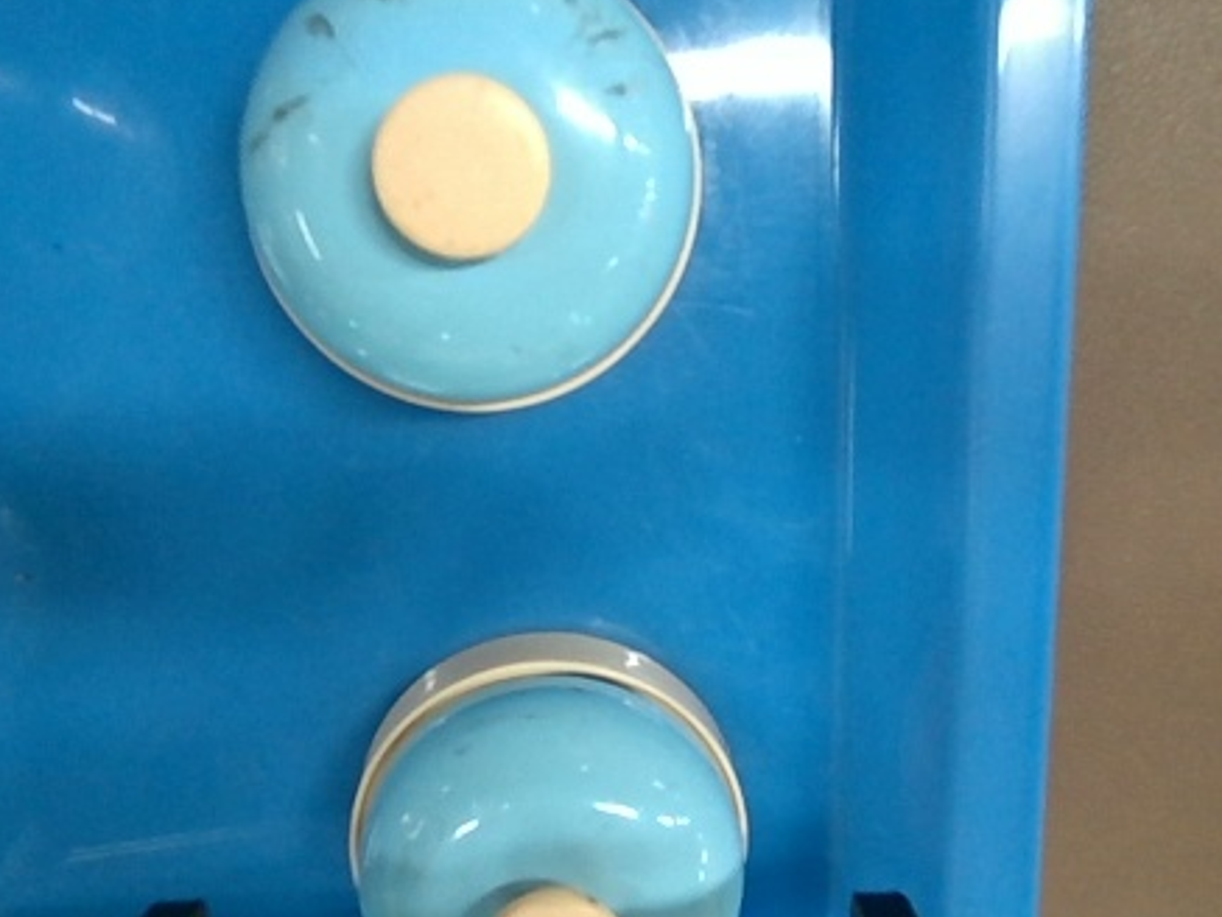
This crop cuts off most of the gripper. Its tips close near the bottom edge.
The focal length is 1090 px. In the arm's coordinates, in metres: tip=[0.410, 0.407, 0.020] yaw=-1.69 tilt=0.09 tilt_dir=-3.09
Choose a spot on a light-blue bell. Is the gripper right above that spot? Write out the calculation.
Light-blue bell: pixel (546, 856)
Where the gripper would land: (530, 915)
Offset right in the picture ~ 0.003 m
Offset up in the picture ~ 0.015 m
Picture right, in the arm's axes = (cos(yaw), sin(yaw)) = (cos(-1.69), sin(-1.69)) = (-0.119, -0.993)
Picture up, in the arm's axes = (-sin(yaw), cos(yaw)) = (0.993, -0.119)
Move = offset right * picture right + offset up * picture up = 0.003 * (-0.119, -0.993) + 0.015 * (0.993, -0.119) = (0.015, -0.005) m
Target = tip + move = (0.410, 0.407) + (0.015, -0.005) = (0.425, 0.402) m
Distance to move = sqrt(0.015**2 + (-0.005)**2) = 0.016 m
Lined up (within 0.02 m)? 0.016 < 0.02, so yes
